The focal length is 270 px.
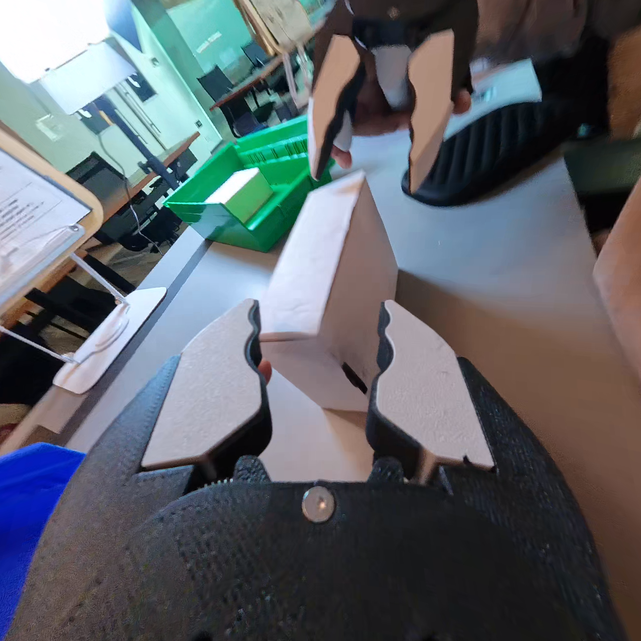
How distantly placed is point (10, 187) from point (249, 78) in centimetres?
329.2

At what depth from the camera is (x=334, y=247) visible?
0.168m

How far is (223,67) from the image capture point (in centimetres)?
484.0

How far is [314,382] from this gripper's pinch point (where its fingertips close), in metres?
0.063

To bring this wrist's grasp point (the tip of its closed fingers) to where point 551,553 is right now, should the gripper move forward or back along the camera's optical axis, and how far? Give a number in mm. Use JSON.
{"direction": "back", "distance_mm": 97}

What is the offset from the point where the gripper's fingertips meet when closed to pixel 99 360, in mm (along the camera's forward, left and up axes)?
(321, 381, -78)

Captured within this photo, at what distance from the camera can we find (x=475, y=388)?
0.260ft

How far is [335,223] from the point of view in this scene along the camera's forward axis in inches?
7.17

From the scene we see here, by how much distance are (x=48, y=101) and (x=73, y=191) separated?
5.295 m

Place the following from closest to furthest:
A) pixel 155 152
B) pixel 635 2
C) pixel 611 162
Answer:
1. pixel 635 2
2. pixel 611 162
3. pixel 155 152

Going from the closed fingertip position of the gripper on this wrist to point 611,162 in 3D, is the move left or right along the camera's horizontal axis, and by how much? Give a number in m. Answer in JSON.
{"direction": "right", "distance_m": 0.323}

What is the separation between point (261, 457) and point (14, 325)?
164.1 cm

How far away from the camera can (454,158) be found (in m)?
0.322

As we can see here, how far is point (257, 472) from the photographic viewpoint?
58mm

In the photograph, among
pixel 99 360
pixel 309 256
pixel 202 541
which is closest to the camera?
pixel 202 541

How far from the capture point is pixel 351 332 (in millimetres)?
163

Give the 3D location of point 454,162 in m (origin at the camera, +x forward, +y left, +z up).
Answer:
(0.318, -0.159, 0.188)

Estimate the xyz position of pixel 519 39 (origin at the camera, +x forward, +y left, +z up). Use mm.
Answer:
(252, -187, 263)

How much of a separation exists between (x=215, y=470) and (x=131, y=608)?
26 millimetres

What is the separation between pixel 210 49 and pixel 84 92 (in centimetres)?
606.6

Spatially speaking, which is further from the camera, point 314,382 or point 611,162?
point 611,162

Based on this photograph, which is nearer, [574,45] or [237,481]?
[237,481]

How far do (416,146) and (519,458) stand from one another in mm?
197

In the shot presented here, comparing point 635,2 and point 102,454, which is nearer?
point 102,454

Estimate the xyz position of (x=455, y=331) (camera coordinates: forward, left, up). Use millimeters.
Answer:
(216, -109, -9)

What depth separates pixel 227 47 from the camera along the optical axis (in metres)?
4.674

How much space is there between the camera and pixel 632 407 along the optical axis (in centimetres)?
14.6
